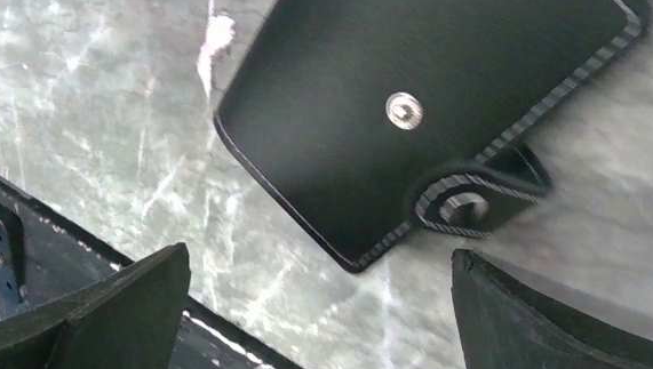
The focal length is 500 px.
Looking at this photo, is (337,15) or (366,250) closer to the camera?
(337,15)

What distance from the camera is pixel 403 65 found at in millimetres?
123

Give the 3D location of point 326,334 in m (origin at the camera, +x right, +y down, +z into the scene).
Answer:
(0.000, 0.060, 0.197)

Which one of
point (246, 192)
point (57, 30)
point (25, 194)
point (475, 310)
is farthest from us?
point (25, 194)

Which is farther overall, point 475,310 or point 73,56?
point 73,56

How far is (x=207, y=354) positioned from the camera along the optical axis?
0.810 ft

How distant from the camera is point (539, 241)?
0.453 ft

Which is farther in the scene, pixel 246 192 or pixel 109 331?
pixel 246 192

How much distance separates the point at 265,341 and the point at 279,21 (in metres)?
0.14

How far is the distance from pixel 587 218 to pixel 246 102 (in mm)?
102

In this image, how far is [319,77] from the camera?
136mm

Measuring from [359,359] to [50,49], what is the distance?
0.20m

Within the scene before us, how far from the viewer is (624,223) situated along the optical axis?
0.12 meters

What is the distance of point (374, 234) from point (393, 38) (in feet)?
0.18

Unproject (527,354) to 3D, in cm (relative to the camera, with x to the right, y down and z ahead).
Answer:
(3.6, 3.0, 8.6)

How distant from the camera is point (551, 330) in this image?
0.270ft

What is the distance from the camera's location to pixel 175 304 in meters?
0.14

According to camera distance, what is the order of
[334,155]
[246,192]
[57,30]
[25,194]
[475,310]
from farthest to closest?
1. [25,194]
2. [57,30]
3. [246,192]
4. [334,155]
5. [475,310]

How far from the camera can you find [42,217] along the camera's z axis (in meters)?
0.29

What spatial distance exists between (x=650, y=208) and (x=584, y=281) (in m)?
0.03

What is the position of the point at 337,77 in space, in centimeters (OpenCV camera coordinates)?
(0.3, -2.9, 13.3)

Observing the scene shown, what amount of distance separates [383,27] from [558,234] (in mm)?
73

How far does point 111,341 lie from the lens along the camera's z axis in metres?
0.10
